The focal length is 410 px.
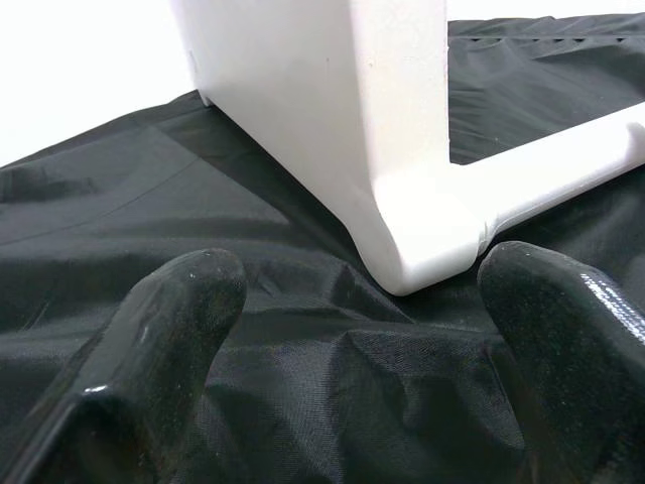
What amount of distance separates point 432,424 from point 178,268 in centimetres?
12.0

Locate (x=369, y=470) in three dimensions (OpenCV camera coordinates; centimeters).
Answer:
(1.6, 8.2, 14.5)

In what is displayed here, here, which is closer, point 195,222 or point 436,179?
point 436,179

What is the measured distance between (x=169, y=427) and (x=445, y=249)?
0.143 metres

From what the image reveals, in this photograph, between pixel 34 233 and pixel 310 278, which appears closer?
pixel 310 278

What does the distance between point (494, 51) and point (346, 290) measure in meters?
0.454

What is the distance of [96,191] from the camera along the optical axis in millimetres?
394

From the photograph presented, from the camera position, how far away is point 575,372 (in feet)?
0.221

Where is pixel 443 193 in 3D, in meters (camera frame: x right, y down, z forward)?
(0.055, -0.021, 0.190)

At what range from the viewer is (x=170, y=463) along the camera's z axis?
0.069 meters

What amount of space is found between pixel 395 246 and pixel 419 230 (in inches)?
0.52

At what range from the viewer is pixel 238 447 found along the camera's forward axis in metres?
0.143

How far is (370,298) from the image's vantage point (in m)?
0.195

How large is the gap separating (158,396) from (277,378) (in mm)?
104

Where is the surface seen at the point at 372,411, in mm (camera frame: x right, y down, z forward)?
(18, 66, 155)

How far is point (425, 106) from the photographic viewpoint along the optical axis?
166mm

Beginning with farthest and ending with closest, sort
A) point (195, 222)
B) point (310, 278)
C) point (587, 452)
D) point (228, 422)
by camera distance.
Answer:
point (195, 222)
point (310, 278)
point (228, 422)
point (587, 452)

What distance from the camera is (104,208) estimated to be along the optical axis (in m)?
0.353

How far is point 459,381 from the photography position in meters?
0.162

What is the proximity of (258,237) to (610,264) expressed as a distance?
0.636 ft

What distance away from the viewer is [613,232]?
0.719 ft

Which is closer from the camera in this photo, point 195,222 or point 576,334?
point 576,334

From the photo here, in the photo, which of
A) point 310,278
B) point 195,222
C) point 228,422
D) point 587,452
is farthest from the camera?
point 195,222
